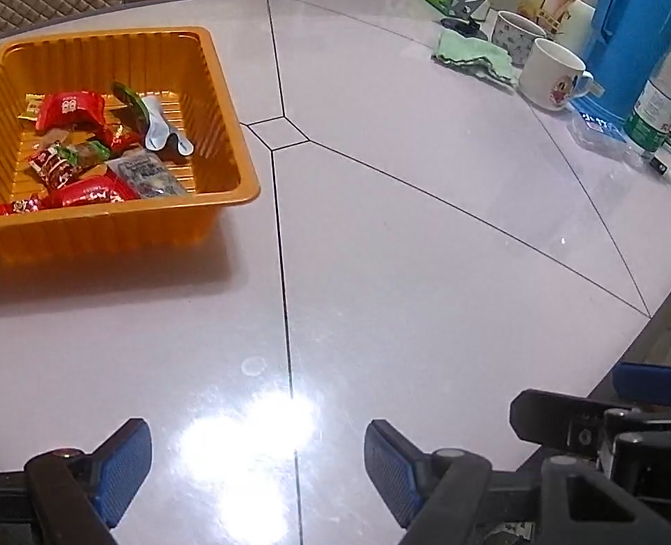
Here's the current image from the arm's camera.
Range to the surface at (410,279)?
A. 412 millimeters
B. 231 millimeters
A. 412 millimeters
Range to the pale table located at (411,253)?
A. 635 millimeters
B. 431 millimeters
B. 431 millimeters
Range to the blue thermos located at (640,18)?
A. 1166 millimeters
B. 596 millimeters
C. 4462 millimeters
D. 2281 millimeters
B. 596 millimeters
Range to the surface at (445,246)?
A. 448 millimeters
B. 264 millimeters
A. 448 millimeters
